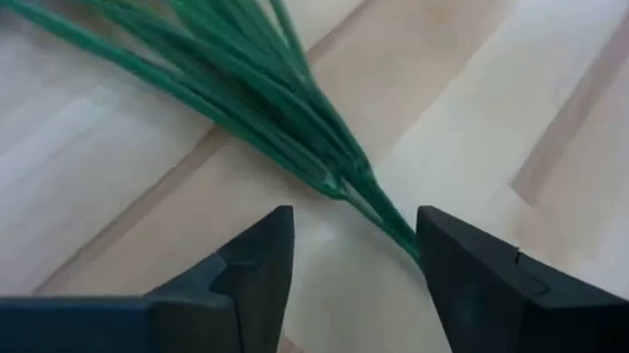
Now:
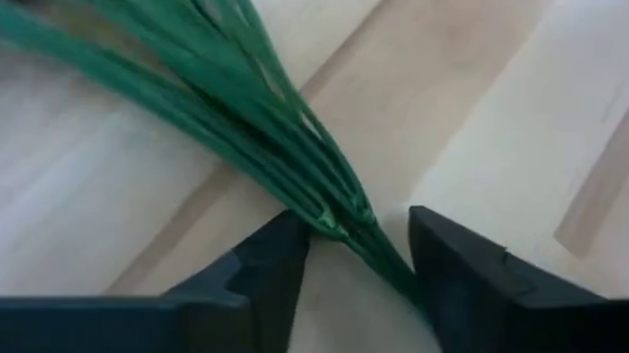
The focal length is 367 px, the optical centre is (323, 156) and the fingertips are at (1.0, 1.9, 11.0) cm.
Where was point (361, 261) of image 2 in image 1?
[363, 217]
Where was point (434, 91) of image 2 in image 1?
[419, 63]
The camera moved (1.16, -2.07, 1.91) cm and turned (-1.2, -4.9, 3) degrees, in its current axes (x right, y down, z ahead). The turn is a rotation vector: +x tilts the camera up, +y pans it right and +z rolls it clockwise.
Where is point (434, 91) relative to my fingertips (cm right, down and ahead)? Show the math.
In image 1: (419, 63)
Lens distortion: small
Corrected for the turn = (419, 63) rotated by (1.2, 4.9, -3) degrees = (449, 46)
Shift in y = 46 − 91 = -45 px
Pixels from centre = 46 − 156 = -110 px
Depth = (focal length × move down − pixels from centre × move ahead) ÷ shift = (367 × (-2.07) − (-110) × 1.91) ÷ (-45) = (-759.69 − (-210.1)) ÷ (-45) = -549.59 ÷ (-45) = 12.2 cm
Right of the camera = (x − centre x) × depth ÷ focal length = (434 − 323) × 12.2 ÷ 367 = 3.7 cm
Down from the camera = (y − centre y) × depth ÷ focal length = (91 − 156) × 12.2 ÷ 367 = -2.2 cm
Offset = (right, down, depth) − fingertips = (3.7, -2.2, 12.2) − (1.0, 1.9, 11.0) = (2.7, -4.1, 1.2) cm
Would closing now pinch that exact spot? no
